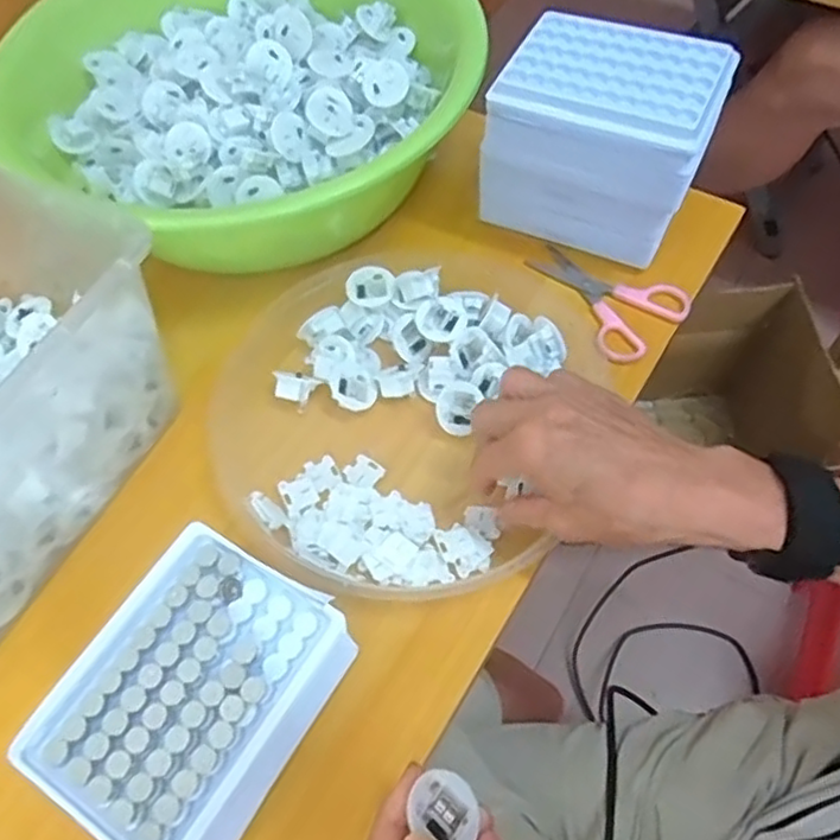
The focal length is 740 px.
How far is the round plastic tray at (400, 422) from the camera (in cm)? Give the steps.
Opposite edges: (222, 378), (608, 378)
Real size ≈ 23.9 cm
Size in pixels = 608 - 222 = 386 px
Distance = focal length · real size / size in pixels = 740 · 23.9 / 386 = 45.8 cm
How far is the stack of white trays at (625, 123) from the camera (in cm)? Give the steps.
Opposite edges: (632, 24), (564, 245)
Real size ≈ 15.6 cm
Size in pixels = √((632 - 564)² + (245 - 24)²) = 231 px
Distance = focal length · real size / size in pixels = 740 · 15.6 / 231 = 50.0 cm
